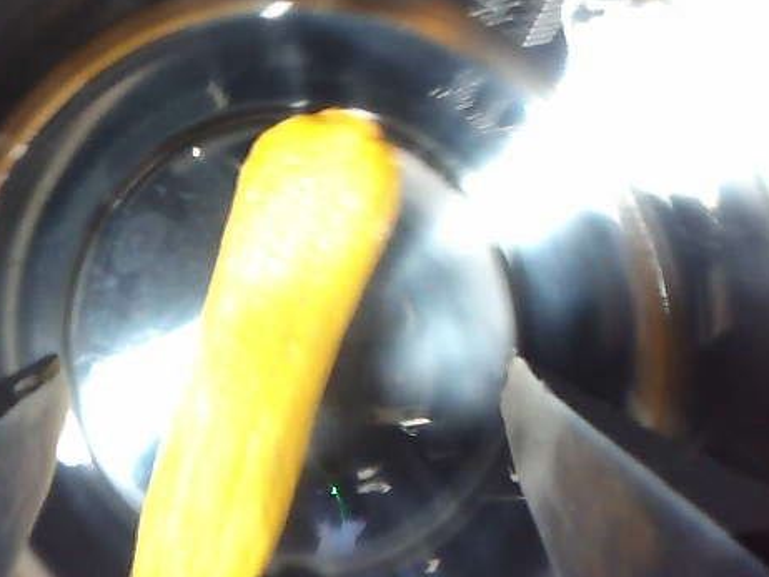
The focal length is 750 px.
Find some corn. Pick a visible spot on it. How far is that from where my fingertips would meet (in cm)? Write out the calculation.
Where the fingertips would meet: at (285, 373), depth ≈ 13.4 cm
Corn: at (315, 205), depth ≈ 16.7 cm
Forward = object depth - fingertip depth = 16.7 - 13.4 = 3.3 cm
Right of the fingertips ≈ 0.7 cm
Down from the fingertips ≈ -3.1 cm
Distance = √(forward² + right² + down²) = √(3.3² + 0.7² + (-3.1)²) = 4.6 cm
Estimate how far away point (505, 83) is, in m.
0.210
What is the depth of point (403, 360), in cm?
22.8
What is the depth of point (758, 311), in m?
0.160
